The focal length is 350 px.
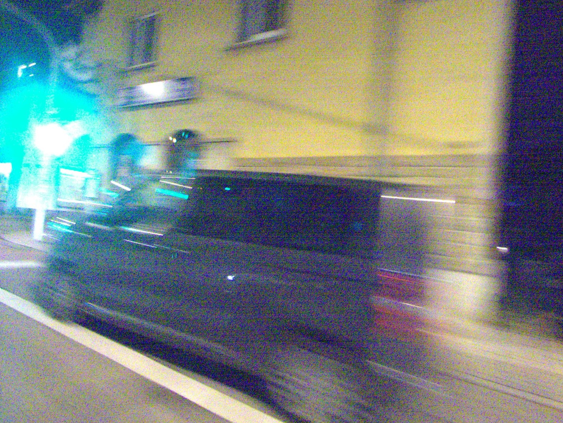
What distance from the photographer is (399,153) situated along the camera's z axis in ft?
19.6

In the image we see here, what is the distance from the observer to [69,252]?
13.1 feet

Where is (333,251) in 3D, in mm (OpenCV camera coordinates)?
(448, 326, 2936)

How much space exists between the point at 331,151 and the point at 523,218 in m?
21.4

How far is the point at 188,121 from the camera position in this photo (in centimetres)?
888

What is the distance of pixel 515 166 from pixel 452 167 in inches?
2061

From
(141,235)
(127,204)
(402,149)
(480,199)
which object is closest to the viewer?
(141,235)

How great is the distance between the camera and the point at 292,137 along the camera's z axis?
23.7 feet

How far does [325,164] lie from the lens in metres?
6.70

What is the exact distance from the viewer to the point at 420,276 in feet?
7.36

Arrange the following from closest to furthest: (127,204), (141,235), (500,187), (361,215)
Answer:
1. (361,215)
2. (141,235)
3. (127,204)
4. (500,187)

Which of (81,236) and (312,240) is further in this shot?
(81,236)

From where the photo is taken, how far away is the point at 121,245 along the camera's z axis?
3.59 m

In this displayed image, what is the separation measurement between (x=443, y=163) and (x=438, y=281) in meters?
3.55

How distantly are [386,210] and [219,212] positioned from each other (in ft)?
4.58

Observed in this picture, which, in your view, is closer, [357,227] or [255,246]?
[357,227]

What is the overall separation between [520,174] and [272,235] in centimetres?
5670

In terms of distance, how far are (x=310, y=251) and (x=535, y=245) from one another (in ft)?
79.5

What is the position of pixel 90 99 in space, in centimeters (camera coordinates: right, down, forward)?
(-573, -323, 1093)

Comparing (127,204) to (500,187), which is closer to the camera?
(127,204)

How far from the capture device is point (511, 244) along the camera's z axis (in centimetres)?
2165

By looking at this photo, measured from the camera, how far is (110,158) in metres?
10.7

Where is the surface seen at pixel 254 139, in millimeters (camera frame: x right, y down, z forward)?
(-582, -1521, 7760)
